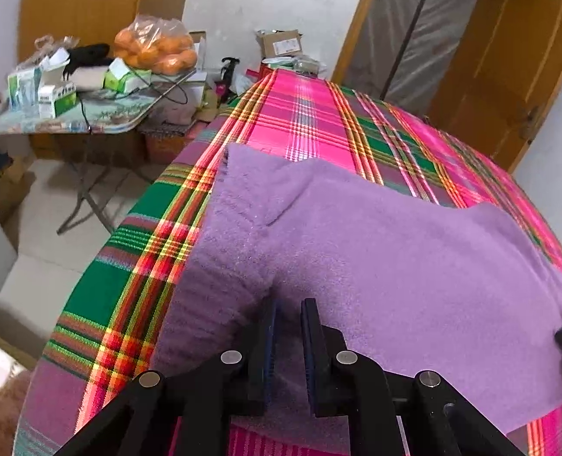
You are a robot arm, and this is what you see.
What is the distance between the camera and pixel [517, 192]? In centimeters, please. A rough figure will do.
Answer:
about 47 centimeters
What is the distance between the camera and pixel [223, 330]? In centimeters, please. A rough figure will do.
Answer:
about 10 centimeters
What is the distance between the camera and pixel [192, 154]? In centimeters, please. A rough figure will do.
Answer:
about 21 centimeters
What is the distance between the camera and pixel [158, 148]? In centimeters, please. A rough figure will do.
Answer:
about 122 centimeters
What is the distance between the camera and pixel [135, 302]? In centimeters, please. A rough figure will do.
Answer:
about 12 centimeters
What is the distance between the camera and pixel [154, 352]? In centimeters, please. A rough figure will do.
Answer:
about 9 centimeters
